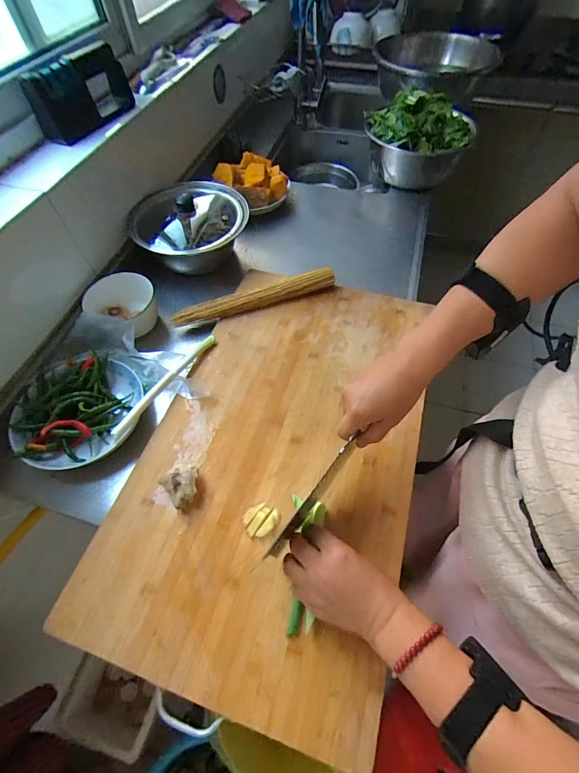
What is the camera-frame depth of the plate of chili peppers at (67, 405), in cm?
54.3
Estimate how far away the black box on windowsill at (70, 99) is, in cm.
61.6
